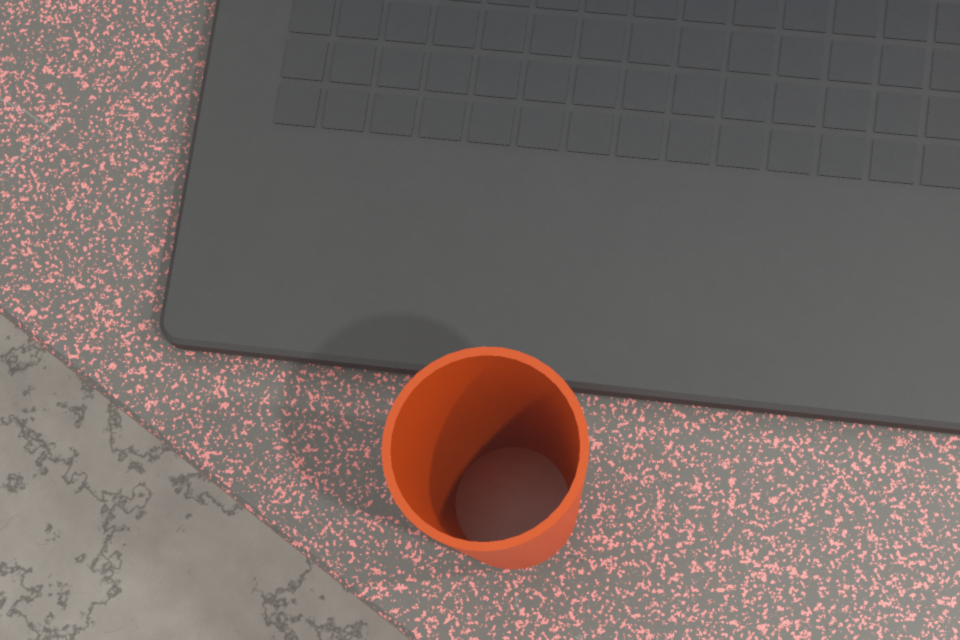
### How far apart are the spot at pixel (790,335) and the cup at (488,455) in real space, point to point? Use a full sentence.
The vector from the spot at pixel (790,335) to the cup at (488,455) has a length of 4.7in.

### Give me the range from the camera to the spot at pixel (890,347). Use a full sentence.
From the viewpoint of this photo, the spot at pixel (890,347) is 33.9in away.

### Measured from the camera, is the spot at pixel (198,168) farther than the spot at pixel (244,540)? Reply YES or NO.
NO

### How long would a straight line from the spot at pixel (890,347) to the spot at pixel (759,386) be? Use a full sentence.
The distance separating the spot at pixel (890,347) and the spot at pixel (759,386) is roughly 2.0in.

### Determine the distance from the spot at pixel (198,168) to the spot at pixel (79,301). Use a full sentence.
The 3D distance between the spot at pixel (198,168) and the spot at pixel (79,301) comes to 2.7in.

